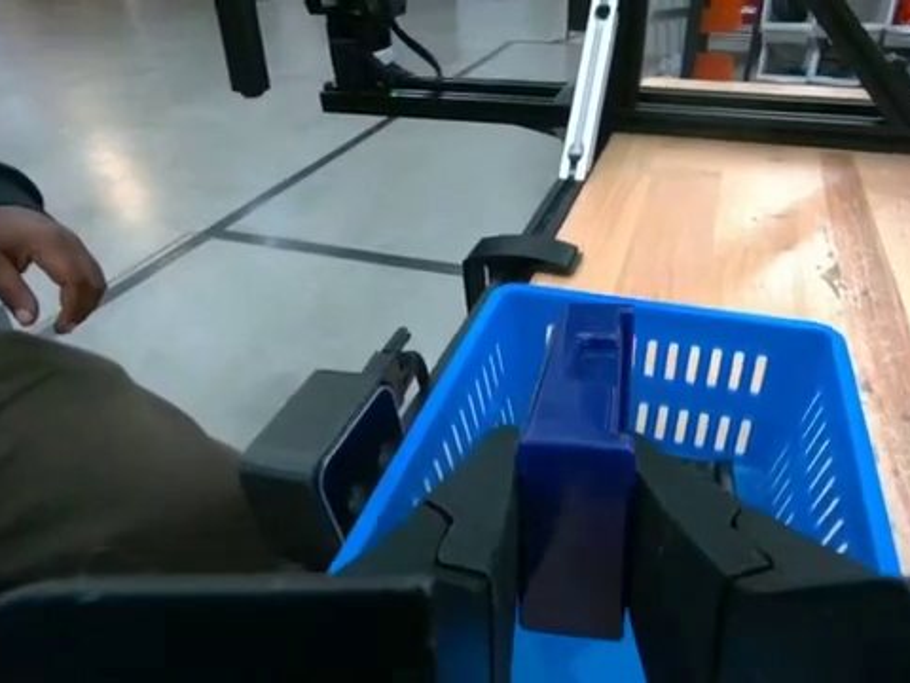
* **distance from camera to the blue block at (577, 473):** 8.4 centimeters
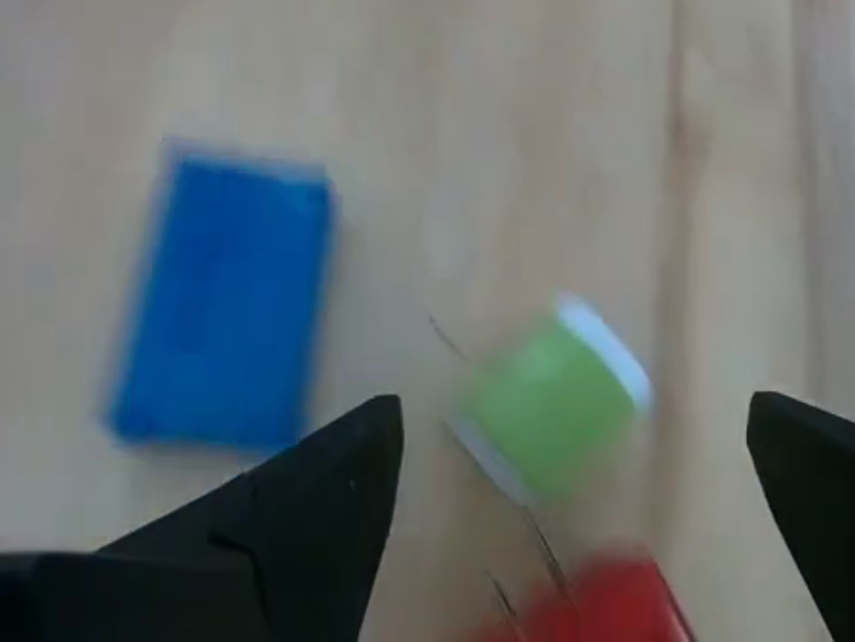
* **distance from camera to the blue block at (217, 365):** 12.1 centimeters
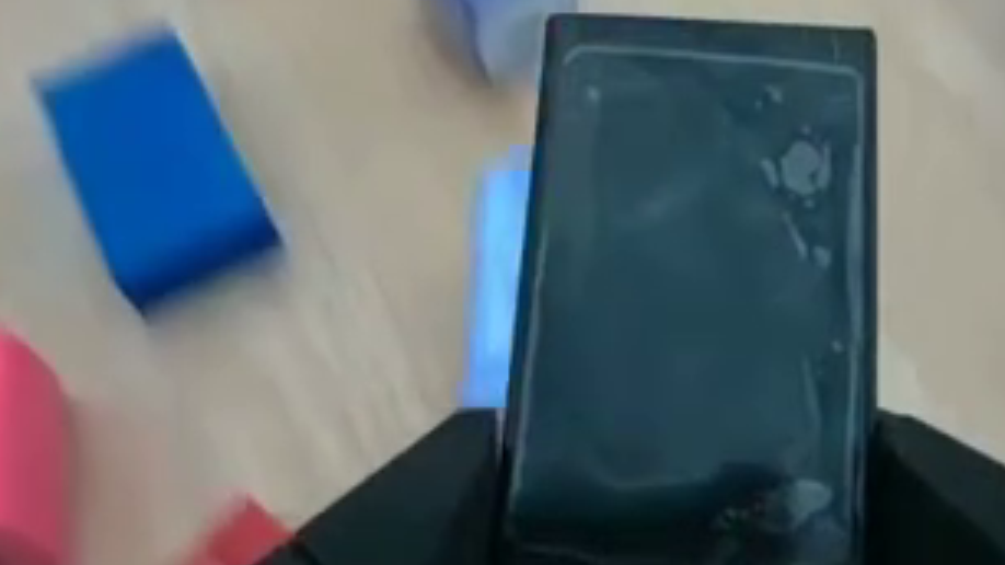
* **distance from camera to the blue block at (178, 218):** 22.2 centimeters
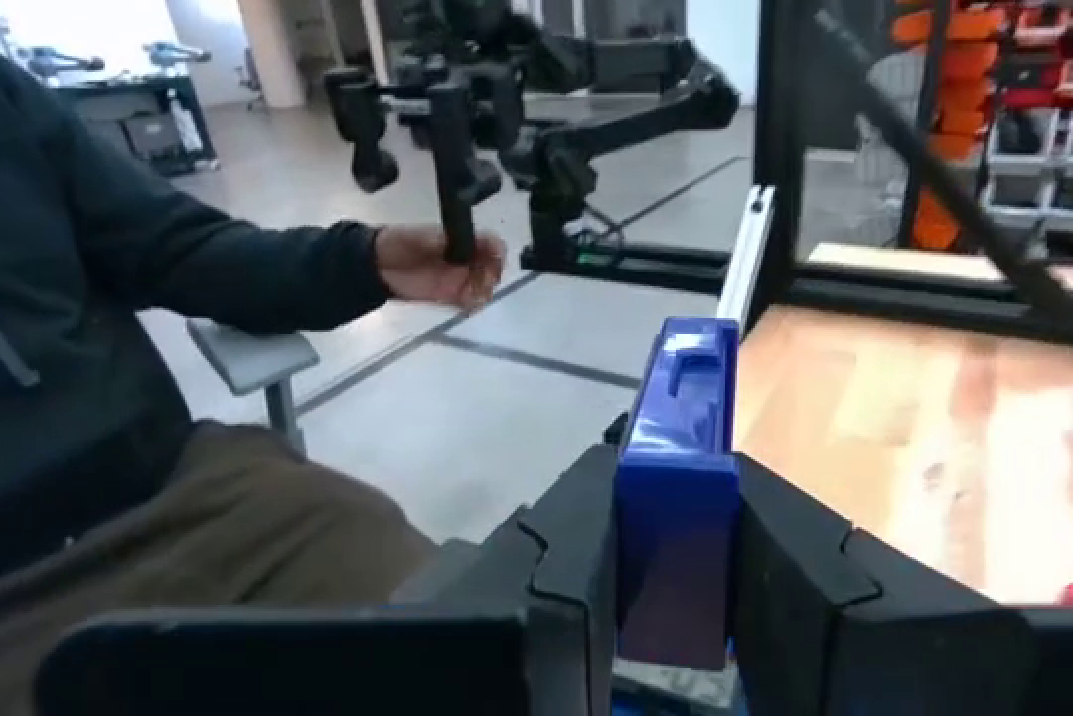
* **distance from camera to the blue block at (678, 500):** 8.3 centimeters
